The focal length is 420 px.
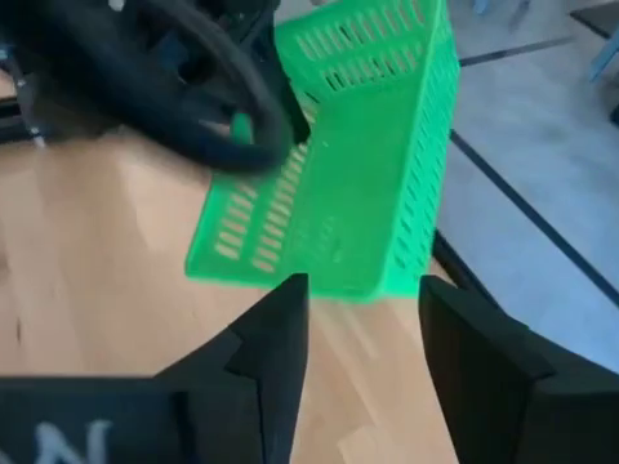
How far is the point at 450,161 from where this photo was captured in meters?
2.289

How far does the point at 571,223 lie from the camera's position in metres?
2.179

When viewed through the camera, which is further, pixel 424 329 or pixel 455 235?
pixel 455 235

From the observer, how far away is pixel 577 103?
2.949 metres

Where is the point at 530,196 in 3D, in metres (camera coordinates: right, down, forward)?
(1.217, -0.195, 2.247)

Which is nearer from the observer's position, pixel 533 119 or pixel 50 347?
pixel 50 347

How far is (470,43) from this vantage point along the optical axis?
10.509ft

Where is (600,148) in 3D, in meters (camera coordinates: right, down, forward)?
(1.911, -0.546, 2.656)

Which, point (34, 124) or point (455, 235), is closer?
point (34, 124)

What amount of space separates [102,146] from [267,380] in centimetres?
62.2

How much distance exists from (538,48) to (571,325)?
2.618 metres

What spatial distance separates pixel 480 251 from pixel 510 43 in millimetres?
2323

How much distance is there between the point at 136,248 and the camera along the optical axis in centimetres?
51.0

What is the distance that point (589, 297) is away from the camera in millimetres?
1892

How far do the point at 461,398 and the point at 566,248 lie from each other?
236.3cm

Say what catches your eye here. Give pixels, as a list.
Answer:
- bright green mesh basket (348,193)

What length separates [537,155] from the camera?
2.485m

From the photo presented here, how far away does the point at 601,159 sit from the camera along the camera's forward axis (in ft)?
8.485
